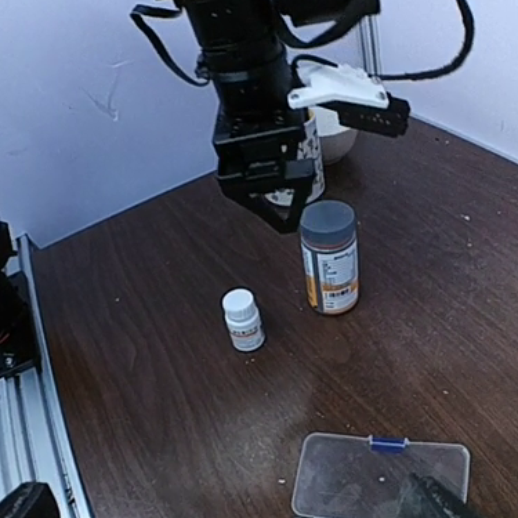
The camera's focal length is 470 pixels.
Q: The arm nudges the grey cap near (328, 223) directly toward the white bottle near (238, 304). In which image direction does the grey cap near (328, 223) move, left or right?
A: left
Q: Which edge of the image, left or right, should be trimmed inward to remove the white bottle near (238, 304) while keeping the grey cap near (328, 223)?
A: left
